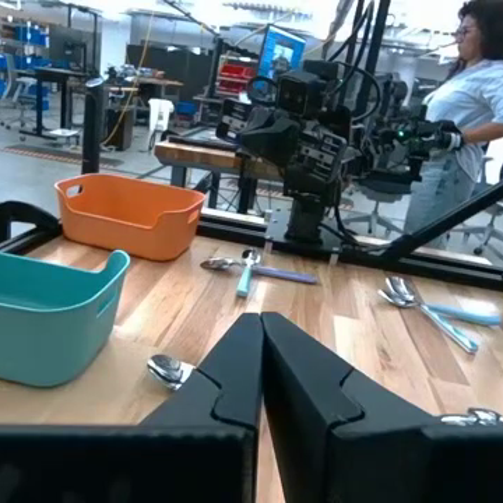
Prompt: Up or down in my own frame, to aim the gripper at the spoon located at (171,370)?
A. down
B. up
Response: A. down

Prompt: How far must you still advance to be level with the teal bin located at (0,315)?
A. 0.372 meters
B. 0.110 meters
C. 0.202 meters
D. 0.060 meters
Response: C. 0.202 meters

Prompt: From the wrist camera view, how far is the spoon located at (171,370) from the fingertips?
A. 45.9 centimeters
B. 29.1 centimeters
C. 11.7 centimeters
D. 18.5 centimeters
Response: B. 29.1 centimeters

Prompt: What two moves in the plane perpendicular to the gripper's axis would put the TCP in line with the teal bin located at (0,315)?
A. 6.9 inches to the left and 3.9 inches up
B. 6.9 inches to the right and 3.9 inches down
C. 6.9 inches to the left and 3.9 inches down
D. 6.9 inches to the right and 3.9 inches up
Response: C. 6.9 inches to the left and 3.9 inches down

